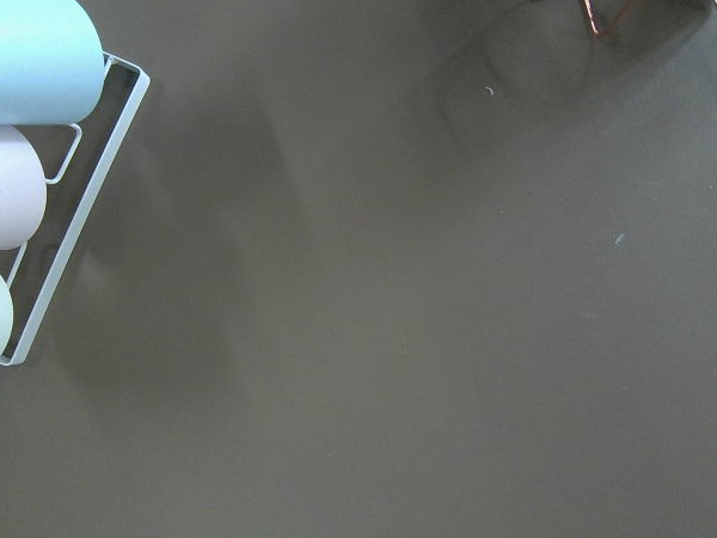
Q1. what depth is the surface at (x=204, y=213) at
Tell me briefly.
A1. That's 40cm.

Q2. Taking depth into account, what's the distance between the surface at (x=151, y=200) and the surface at (x=204, y=213)? Tell me briefly.
A2. Just about 4cm.

Q3. please estimate depth for the surface at (x=277, y=325)
Tell me briefly.
A3. The depth is 39cm.

Q4. Can you estimate how far the surface at (x=277, y=325) is from the surface at (x=183, y=171)? Tell me briefly.
A4. Around 13cm.

Q5. what's the real distance the surface at (x=605, y=513) to the surface at (x=170, y=209)
Tell me briefly.
A5. Around 36cm.

